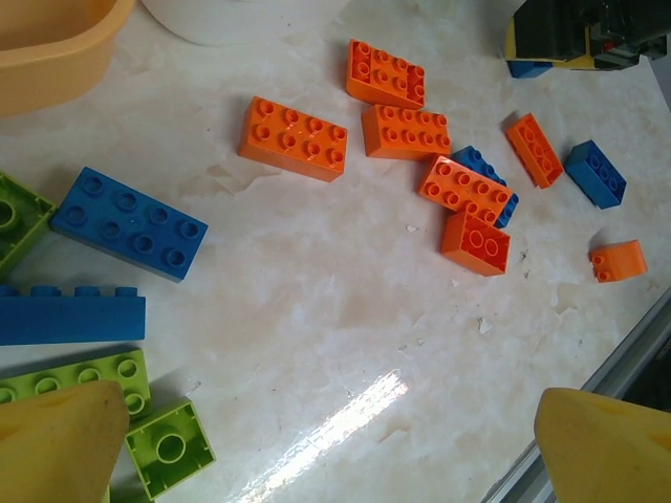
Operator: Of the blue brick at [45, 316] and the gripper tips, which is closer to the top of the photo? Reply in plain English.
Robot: The blue brick at [45, 316] is nearer the top of the photo than the gripper tips.
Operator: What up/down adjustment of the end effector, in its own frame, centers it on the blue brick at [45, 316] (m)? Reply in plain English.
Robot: In the gripper's frame, the vertical correction needed to align with the blue brick at [45, 316] is 0.024 meters down.
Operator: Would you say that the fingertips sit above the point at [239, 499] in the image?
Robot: Yes.
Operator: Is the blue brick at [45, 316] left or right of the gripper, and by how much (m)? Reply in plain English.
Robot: The horizontal offset in the image from the tool tip to the blue brick at [45, 316] is 0.116 meters to the left.
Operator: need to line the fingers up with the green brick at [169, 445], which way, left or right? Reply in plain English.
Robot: To line up with the green brick at [169, 445], the gripper must shift left.
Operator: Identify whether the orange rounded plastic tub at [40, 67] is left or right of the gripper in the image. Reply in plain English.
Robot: Relative to the gripper, the orange rounded plastic tub at [40, 67] is on the left.
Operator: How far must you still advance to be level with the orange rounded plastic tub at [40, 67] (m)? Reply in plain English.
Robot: Measured along the approach axis, the fingertips are short of the orange rounded plastic tub at [40, 67] by 0.102 meters.
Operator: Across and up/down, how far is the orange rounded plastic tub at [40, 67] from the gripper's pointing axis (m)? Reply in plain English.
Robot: In gripper coordinates, pointing the fingers straight at the orange rounded plastic tub at [40, 67] calls for a shift of 0.112 meters to the left and 0.068 meters up.
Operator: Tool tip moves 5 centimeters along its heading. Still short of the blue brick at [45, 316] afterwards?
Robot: yes
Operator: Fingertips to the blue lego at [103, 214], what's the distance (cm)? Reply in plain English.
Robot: The blue lego at [103, 214] sits 15.6 centimeters from the gripper's fingertips.
